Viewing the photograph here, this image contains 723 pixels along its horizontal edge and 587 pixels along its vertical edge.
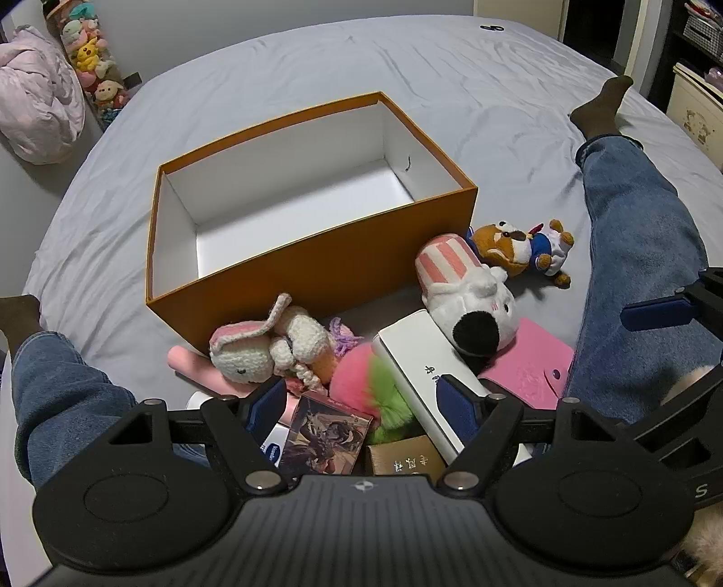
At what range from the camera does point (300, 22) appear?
1.544 meters

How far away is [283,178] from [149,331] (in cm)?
27.6

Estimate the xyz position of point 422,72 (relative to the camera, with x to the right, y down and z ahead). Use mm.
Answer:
(144, -549, 686)

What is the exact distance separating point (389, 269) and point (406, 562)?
0.943 feet

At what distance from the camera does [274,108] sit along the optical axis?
63.0 centimetres

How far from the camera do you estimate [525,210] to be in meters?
0.403

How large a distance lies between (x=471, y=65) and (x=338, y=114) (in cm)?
59.1

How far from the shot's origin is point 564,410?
3.18 inches

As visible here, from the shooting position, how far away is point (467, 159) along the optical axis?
47.1cm

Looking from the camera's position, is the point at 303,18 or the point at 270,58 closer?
the point at 270,58

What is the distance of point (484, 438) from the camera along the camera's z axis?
0.074 m

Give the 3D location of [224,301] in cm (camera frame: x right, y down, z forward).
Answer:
(-11.9, 0.7, 26.7)

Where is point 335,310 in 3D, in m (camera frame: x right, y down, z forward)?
(-0.029, 0.017, 0.340)

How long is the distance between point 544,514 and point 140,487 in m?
0.076

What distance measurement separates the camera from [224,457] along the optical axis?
6.5 centimetres

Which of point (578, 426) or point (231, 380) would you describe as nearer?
point (578, 426)

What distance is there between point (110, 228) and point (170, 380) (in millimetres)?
353

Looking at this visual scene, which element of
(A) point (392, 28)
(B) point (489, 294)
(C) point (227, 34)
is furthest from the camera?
(C) point (227, 34)

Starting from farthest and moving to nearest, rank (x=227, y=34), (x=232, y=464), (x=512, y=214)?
(x=227, y=34) > (x=512, y=214) > (x=232, y=464)

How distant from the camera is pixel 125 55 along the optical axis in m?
1.275

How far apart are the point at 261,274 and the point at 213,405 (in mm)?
182

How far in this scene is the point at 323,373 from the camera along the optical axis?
265 mm

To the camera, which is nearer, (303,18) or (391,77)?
(391,77)
